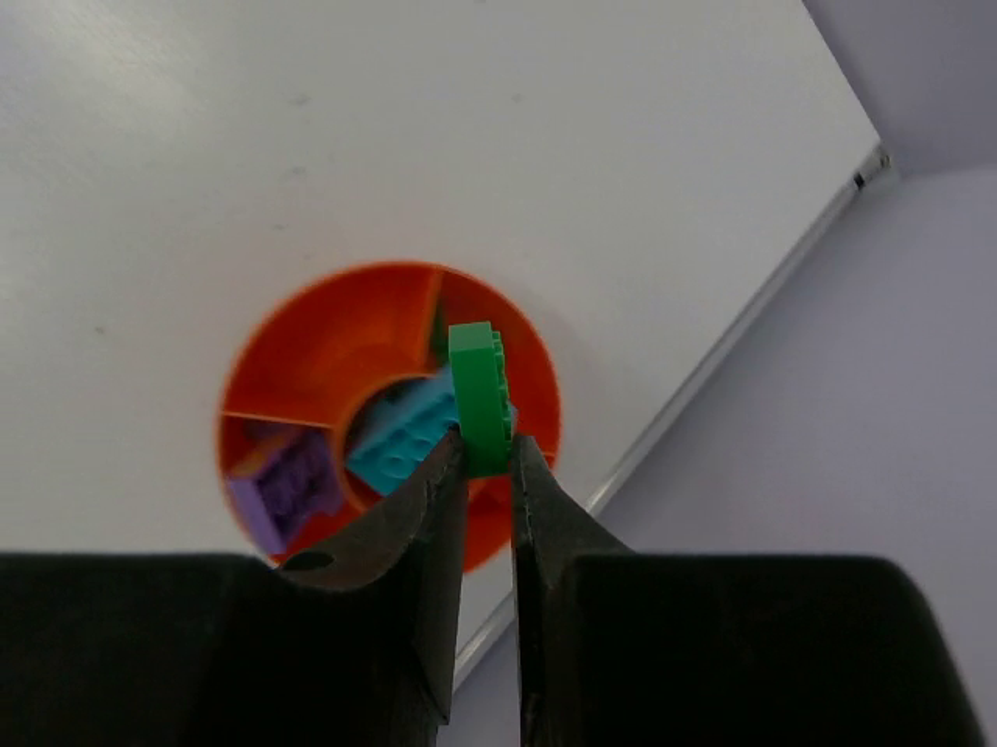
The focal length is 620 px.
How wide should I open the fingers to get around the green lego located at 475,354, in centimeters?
1.1 centimetres
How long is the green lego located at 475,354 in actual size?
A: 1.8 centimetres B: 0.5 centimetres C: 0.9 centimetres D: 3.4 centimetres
D
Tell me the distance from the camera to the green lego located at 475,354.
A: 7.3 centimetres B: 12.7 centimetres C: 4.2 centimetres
B
